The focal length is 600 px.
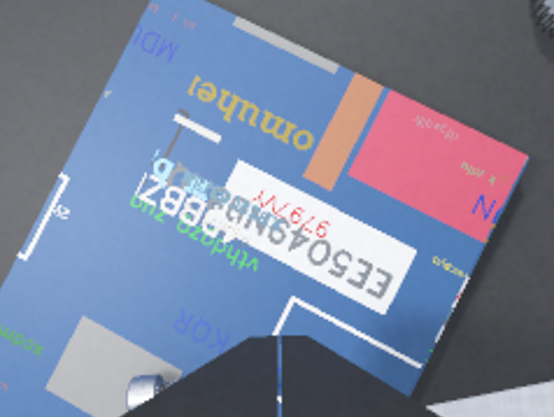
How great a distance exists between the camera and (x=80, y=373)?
186 mm

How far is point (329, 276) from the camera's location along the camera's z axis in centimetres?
18.0

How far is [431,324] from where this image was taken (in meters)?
0.178

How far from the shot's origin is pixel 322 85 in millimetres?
181

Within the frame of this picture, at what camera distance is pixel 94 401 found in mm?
186

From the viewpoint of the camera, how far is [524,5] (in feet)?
0.621

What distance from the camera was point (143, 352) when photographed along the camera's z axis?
18.5 cm

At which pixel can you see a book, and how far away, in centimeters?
[208, 250], 18.3 centimeters

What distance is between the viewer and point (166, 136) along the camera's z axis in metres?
0.185
